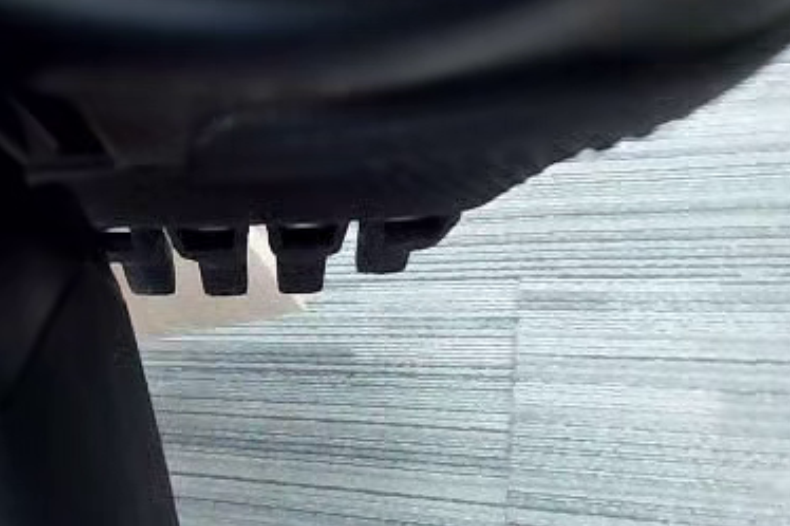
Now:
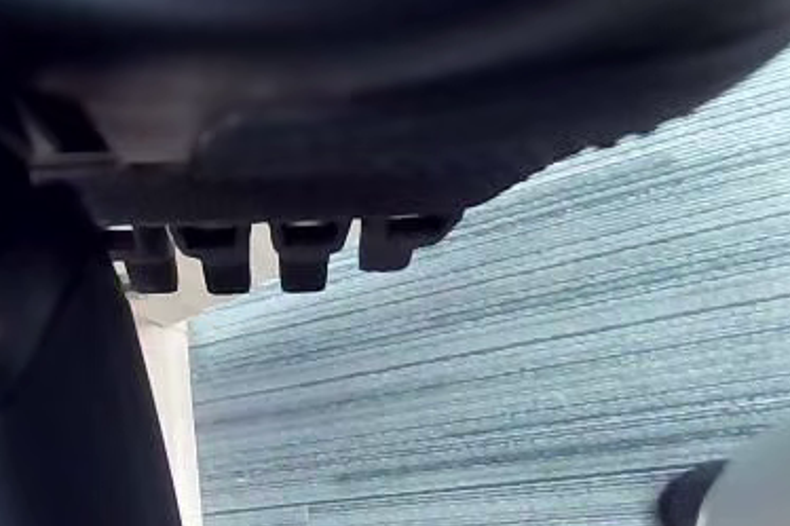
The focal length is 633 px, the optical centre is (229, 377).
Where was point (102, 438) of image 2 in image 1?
on the gripper
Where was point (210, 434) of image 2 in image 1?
out of view
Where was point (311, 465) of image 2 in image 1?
out of view
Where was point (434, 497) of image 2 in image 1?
out of view
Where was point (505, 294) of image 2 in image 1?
[210, 430]
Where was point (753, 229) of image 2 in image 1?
[394, 432]
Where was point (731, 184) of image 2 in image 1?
[390, 389]
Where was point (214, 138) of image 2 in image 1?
on the gripper
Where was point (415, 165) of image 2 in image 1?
on the gripper
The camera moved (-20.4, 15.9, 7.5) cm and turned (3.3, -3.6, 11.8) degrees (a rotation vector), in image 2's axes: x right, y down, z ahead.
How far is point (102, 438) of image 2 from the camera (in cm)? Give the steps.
Match in image 1: it moves with the camera, so can't triangulate
Depth by eye ≈ 6.0 cm
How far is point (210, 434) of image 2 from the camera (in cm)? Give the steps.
Match in image 1: out of view, so can't triangulate
Depth by eye ≈ 65.5 cm
